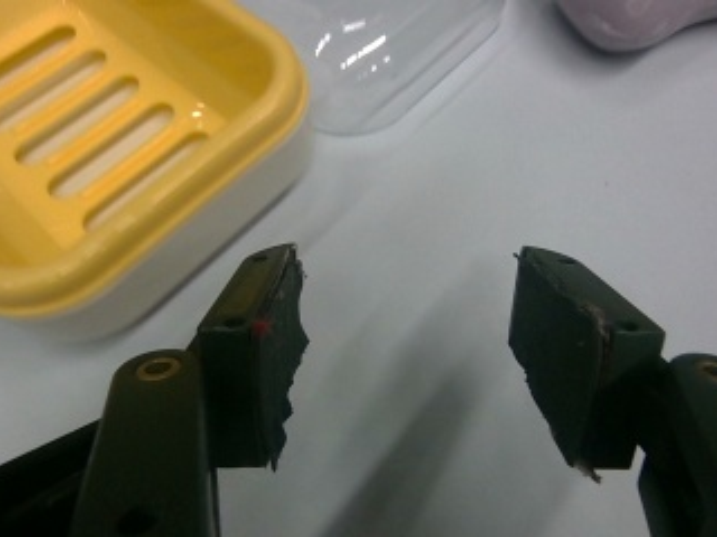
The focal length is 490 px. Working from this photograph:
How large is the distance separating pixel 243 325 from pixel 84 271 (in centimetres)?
5.0

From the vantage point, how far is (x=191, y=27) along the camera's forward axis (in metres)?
0.142

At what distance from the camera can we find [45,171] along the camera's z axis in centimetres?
14.1

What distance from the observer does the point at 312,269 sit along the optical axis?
0.138 metres

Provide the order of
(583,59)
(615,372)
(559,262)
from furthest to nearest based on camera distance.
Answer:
1. (583,59)
2. (559,262)
3. (615,372)

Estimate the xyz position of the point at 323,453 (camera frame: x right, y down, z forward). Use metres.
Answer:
(-0.008, 0.045, 0.118)

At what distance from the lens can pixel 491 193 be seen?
14.9 centimetres

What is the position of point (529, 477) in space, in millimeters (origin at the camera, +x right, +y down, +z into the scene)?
(41, 50, 115)

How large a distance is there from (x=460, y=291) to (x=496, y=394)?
29 mm

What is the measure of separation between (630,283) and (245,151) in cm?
11.0

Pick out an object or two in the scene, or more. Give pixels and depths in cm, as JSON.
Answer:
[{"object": "lid", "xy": [393, 57], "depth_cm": 17.3}, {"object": "soap", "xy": [648, 23], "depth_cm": 14.8}, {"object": "dish", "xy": [79, 124], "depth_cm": 15.0}]

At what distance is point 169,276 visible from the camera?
4.96 inches

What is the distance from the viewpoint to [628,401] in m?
0.072

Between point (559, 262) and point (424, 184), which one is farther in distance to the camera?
point (424, 184)

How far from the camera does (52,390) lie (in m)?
0.124

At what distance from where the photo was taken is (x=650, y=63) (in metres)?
0.172

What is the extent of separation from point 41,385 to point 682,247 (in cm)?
18.1

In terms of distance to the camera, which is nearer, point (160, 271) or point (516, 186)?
point (160, 271)
